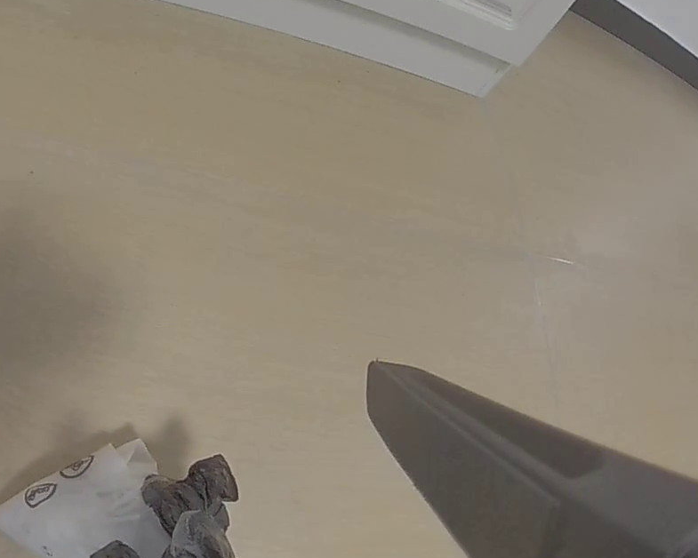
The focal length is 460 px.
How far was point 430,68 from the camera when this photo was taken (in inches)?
25.28

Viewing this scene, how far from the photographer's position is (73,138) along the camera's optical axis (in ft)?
1.19

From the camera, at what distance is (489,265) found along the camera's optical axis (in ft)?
1.87

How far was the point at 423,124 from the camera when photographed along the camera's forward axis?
2.029 feet

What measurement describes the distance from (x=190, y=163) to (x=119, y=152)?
0.07 m

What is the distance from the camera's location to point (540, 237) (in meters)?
0.64

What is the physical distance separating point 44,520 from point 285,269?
0.915 feet

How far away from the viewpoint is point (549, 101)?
32.97 inches

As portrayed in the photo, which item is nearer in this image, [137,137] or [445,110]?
[137,137]

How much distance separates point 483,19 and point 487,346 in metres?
0.39

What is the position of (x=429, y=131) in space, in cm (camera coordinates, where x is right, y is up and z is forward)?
(11.3, 18.7, 61.8)

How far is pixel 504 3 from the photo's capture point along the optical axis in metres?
0.54

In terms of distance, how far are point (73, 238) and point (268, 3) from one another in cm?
38.7

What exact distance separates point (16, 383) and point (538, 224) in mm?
629

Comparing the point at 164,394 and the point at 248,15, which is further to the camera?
the point at 248,15

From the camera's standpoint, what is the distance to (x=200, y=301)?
37.7 centimetres

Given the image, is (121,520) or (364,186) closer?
(121,520)

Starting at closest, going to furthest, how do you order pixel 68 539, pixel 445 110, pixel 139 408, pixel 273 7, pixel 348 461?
pixel 68 539 < pixel 139 408 < pixel 348 461 < pixel 273 7 < pixel 445 110

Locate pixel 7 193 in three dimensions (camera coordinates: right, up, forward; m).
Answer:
(-0.283, 0.061, 0.313)

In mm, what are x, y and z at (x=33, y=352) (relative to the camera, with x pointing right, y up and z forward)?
(-222, -68, 293)

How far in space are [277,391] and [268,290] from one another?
0.09 meters

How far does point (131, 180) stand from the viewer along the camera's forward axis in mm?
380

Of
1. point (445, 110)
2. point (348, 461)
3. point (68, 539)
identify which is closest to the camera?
point (68, 539)
